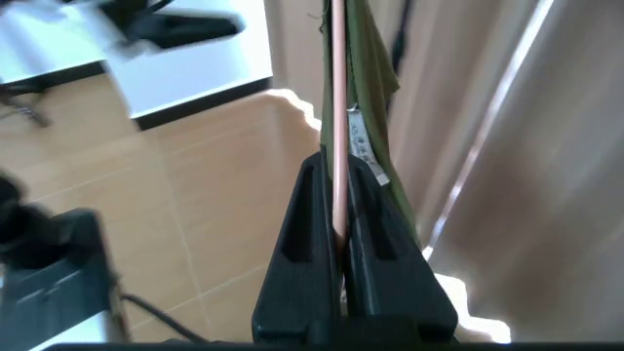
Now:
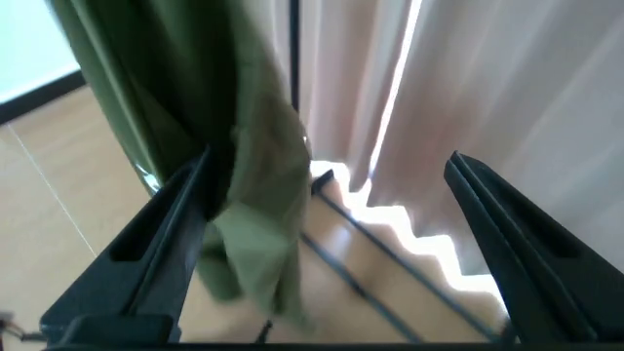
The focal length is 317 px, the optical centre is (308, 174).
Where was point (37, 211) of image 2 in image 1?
[155, 201]
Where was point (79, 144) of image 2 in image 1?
[196, 155]
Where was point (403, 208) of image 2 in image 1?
[461, 282]
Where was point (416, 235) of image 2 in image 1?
[471, 313]
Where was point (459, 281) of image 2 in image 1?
out of view
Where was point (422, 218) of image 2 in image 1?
[478, 297]
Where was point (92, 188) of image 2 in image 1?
[197, 193]
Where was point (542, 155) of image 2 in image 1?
[618, 266]
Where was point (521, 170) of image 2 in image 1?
[593, 274]
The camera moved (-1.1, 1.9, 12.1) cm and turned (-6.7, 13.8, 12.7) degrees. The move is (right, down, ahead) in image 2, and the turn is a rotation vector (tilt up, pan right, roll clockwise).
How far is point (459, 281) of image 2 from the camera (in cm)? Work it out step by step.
In image 1: out of view, so can't triangulate
Estimated depth ≈ 92.4 cm
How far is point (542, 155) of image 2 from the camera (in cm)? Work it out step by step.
In image 1: (618, 266)
Lens distortion: too large to triangulate
Estimated depth ≈ 63.9 cm
